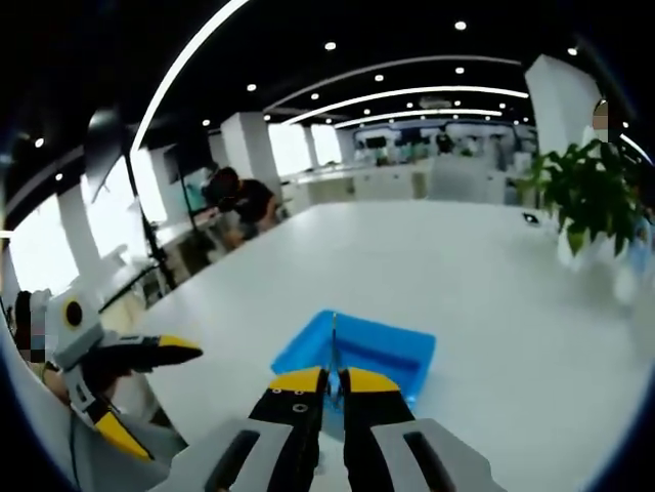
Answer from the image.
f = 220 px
The blue container located at <394, 354> sits 26.9cm from the camera.
From the lens, point <432, 169> is about 134.4cm away.
Between point <306, 404> and point <437, 249>, the more distant from the lens is point <437, 249>.
Along the camera's viewing axis, point <304, 350> is 28.0cm out.
The camera is separated from point <302, 226> by 93.0cm.
The segment joining point <432, 169> and the blue container located at <394, 354> has a length of 148.9cm.
For point <385, 230> versus point <378, 196>, the deeper object is point <378, 196>.
